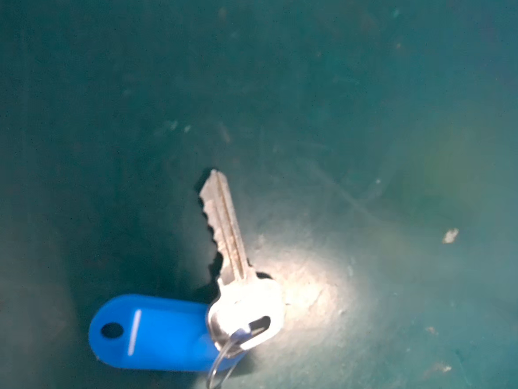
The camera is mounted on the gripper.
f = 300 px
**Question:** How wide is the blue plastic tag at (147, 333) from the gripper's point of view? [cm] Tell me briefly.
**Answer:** Looks like 2.1 cm.

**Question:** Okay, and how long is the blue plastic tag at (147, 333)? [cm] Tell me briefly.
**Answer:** I'd say 3.3 cm.

